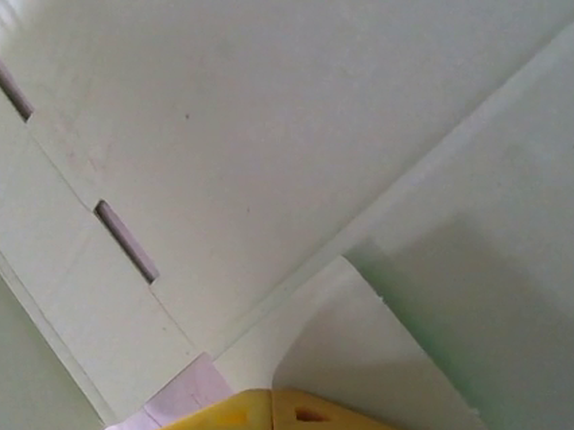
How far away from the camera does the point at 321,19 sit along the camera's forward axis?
6.9 centimetres

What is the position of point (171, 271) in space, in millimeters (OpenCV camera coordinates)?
(-22, 11, 100)

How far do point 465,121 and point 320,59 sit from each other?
2.1 cm

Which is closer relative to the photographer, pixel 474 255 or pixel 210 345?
pixel 474 255

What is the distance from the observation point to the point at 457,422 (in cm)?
7.7

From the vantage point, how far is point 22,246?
0.13 metres

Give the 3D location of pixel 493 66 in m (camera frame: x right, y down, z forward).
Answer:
(0.023, -0.016, 0.060)

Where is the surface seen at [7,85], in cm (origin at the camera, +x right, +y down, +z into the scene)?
(-6.2, -2.9, 11.5)

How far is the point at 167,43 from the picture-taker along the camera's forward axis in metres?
0.09

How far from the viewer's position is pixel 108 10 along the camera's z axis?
9.0 centimetres

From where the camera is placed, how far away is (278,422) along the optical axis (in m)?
0.08

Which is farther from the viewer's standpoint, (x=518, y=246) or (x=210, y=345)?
(x=210, y=345)

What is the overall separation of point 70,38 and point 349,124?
59 mm

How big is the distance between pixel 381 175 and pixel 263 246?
0.02 meters

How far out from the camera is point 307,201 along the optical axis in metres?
0.08

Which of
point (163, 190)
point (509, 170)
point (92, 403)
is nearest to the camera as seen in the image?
point (509, 170)

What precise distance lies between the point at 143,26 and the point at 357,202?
0.152 feet

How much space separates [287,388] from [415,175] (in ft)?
0.14

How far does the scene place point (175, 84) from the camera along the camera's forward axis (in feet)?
0.28

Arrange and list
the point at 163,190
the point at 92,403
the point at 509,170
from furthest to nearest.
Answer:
the point at 92,403 > the point at 163,190 > the point at 509,170

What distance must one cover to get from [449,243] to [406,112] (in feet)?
0.06

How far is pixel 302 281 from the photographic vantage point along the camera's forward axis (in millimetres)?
83

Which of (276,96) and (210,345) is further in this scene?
(210,345)
